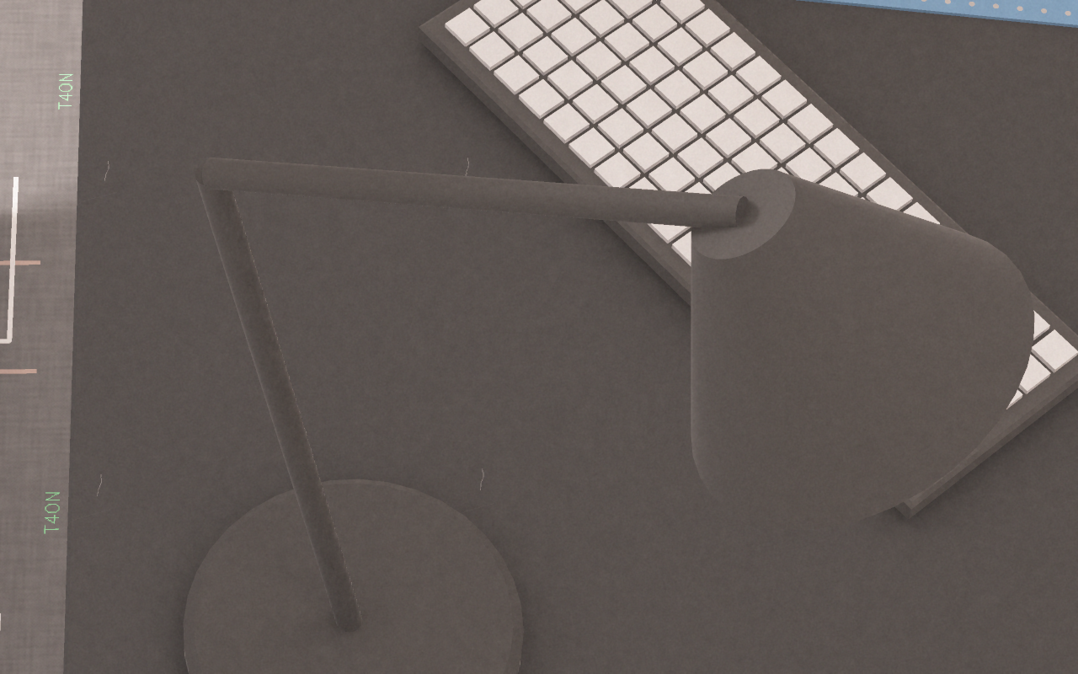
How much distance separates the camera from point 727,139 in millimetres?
1641

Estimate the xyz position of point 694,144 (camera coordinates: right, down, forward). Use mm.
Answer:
(77, -95, 1638)

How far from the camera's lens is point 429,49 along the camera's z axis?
1.677 metres

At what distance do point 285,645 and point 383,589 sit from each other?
5.2 centimetres

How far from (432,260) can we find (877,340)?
52.3 cm

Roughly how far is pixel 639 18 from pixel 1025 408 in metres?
0.285

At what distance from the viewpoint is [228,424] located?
5.122 feet

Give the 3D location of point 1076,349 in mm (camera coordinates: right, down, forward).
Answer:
(258, 6, 1591)

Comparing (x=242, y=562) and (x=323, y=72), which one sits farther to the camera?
(x=323, y=72)

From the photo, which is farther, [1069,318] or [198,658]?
[1069,318]

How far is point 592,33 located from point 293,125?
15.8 centimetres

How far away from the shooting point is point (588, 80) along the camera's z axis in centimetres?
165.6

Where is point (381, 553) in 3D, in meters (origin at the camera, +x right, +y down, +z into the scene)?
(-0.072, 0.099, 1.509)

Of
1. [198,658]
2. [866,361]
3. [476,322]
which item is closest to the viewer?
[866,361]

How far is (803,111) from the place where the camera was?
5.423 ft

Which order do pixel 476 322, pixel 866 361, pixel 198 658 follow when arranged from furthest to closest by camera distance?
1. pixel 476 322
2. pixel 198 658
3. pixel 866 361

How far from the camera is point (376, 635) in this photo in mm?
1487

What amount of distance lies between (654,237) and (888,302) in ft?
1.617

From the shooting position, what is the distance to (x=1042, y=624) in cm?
152.9

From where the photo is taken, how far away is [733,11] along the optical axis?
67.24 inches

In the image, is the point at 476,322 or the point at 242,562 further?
the point at 476,322

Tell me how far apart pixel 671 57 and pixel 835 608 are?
1.011 feet

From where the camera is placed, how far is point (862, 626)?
1.523 m
